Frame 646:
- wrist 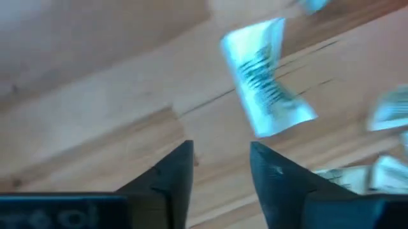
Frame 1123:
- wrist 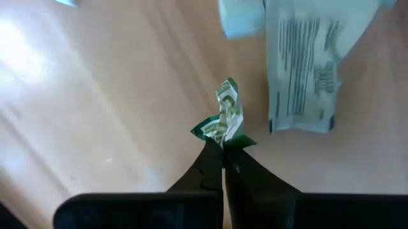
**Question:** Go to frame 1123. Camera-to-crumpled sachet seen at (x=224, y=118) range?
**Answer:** roughly 10.0 centimetres

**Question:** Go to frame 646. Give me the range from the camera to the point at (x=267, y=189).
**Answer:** roughly 8.4 centimetres

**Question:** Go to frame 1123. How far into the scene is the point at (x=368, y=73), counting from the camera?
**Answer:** roughly 8.6 centimetres

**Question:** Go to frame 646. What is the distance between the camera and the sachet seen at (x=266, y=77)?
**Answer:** roughly 11.8 centimetres

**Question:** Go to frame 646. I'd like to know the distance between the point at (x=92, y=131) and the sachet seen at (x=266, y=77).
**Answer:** roughly 10.5 centimetres

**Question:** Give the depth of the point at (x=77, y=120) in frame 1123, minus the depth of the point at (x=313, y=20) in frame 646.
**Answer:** 2.5 centimetres

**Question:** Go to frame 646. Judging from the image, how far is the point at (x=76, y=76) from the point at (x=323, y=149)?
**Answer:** roughly 15.6 centimetres

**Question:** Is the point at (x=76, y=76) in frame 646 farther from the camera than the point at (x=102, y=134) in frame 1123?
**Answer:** no

